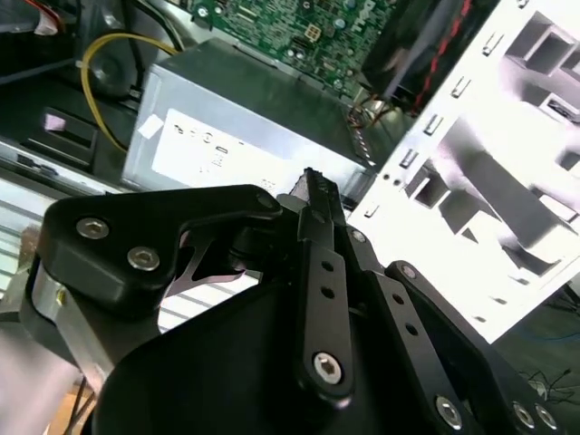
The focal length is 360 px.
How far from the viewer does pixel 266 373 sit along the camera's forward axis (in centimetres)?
6.7

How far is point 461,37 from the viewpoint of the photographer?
0.567ft

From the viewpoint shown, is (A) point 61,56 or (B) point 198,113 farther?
(A) point 61,56

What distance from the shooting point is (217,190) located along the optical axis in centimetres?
11.0

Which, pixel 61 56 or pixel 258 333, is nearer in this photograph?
pixel 258 333

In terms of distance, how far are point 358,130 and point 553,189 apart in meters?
0.258

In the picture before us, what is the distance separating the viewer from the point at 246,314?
77 millimetres

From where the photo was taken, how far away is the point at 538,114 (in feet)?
1.123

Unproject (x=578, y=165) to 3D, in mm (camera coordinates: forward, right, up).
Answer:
(356, 291, 49)

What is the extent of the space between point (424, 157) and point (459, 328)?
0.120m

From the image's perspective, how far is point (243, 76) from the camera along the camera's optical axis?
254 millimetres

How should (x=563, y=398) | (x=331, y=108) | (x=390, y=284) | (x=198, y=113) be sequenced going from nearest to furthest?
(x=390, y=284) → (x=198, y=113) → (x=331, y=108) → (x=563, y=398)

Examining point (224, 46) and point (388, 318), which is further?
point (224, 46)

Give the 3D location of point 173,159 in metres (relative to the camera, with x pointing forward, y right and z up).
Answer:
(0.220, -0.071, 0.034)

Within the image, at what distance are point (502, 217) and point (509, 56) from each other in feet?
0.458

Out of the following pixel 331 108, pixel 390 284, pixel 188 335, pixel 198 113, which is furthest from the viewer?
pixel 331 108

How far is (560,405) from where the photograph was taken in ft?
6.459

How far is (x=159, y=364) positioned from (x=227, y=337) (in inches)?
0.56

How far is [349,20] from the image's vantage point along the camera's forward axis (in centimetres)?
30.1

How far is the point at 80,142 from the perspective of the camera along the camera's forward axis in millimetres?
221

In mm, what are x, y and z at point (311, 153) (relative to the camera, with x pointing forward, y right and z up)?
(215, 13, 36)

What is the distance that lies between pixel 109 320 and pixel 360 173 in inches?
6.86

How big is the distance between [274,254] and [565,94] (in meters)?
0.363
